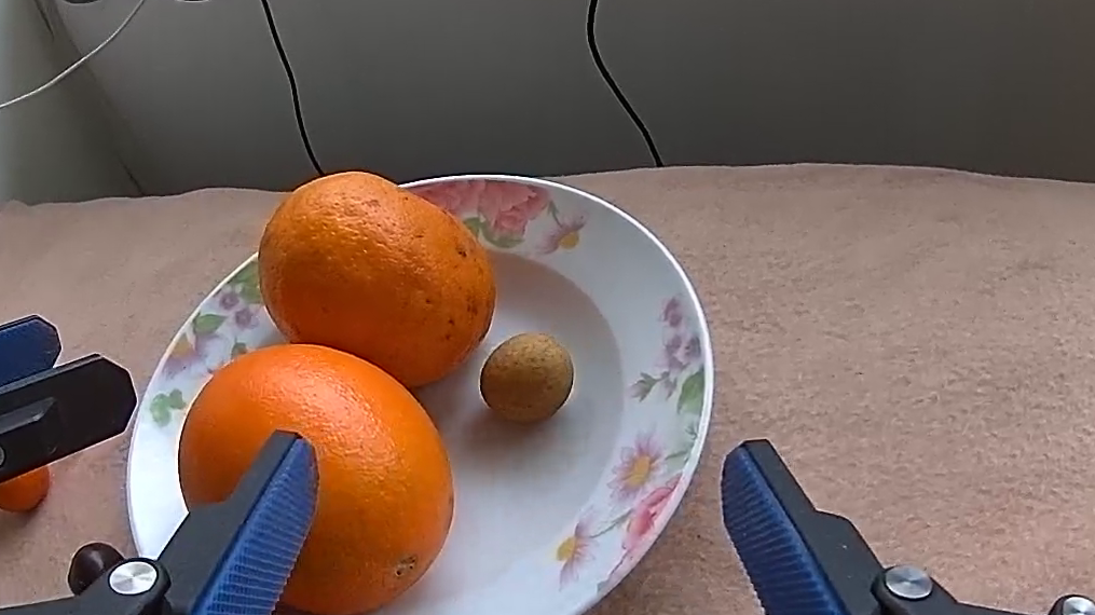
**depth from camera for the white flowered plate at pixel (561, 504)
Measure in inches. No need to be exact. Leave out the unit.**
6

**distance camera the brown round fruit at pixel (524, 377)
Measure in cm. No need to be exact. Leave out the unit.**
18

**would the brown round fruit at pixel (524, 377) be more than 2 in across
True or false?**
false

